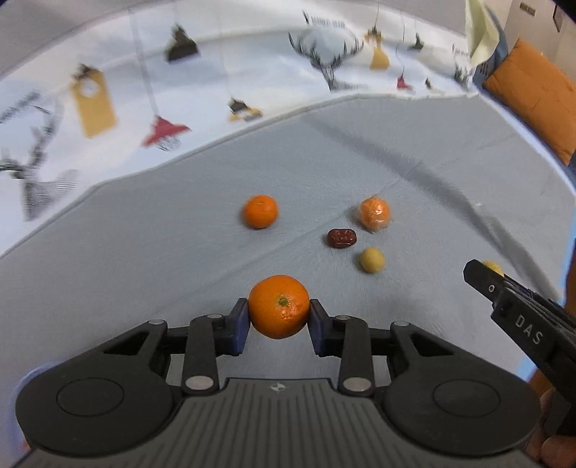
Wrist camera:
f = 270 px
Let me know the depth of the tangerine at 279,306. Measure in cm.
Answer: 12.4
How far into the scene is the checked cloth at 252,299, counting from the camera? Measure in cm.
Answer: Not found
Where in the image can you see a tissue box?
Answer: Not in frame
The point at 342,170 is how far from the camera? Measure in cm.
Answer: 36.0
